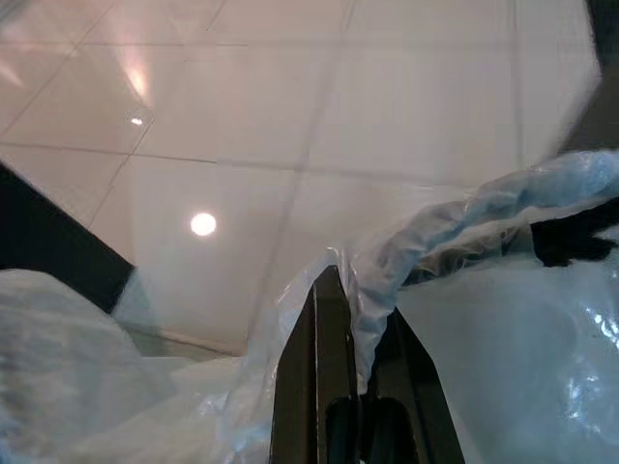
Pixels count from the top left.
Q1. I'm wondering how far the spot at <423, 365> is from the spot at <448, 231>. (Unit: cm)
A1. about 3.0 cm

Q2. is the camera less than 200 cm away from the spot at <133, 156>
Answer yes or no.
A2. yes

Q3. Tell me the distance from the viewpoint to the spot at <406, 400>. (Unit: cm)
A3. about 6.8 cm

